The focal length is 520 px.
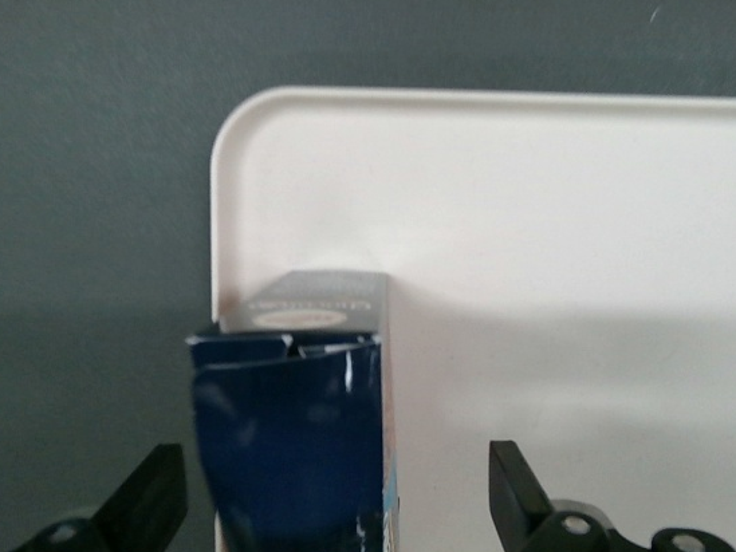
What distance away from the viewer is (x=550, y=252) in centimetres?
19.9

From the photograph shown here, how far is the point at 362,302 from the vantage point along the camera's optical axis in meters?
0.15

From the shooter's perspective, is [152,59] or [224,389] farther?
[152,59]

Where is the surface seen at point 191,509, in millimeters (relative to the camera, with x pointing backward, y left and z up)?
(-210, 72, -95)

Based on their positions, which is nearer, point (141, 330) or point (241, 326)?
point (241, 326)

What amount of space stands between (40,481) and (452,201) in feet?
0.68

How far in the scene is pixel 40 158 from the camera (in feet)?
0.66

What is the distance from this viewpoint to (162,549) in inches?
5.19

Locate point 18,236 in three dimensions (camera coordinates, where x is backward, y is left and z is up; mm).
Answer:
(-207, 139, 16)

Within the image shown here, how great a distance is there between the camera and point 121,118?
199 mm

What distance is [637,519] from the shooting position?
21.4 cm

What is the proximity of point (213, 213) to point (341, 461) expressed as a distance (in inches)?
4.61

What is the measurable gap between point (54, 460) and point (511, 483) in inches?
7.69

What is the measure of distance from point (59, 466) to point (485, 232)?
0.20 metres

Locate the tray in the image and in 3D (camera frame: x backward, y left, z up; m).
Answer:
(582, 244), at (-0.199, -0.082, 0.012)

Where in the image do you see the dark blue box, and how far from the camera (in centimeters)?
[294, 445], 11.5 centimeters

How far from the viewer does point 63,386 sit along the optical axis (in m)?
0.21

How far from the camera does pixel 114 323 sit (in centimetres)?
21.0
